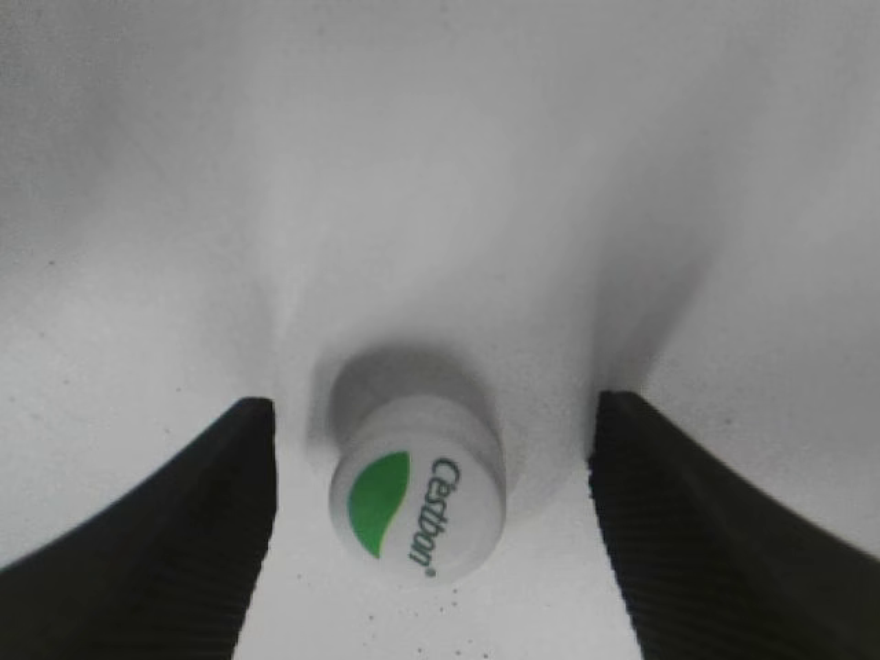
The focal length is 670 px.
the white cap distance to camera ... 11.2 centimetres
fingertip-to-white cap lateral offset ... left 0.3 centimetres
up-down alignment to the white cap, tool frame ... down 0.1 centimetres
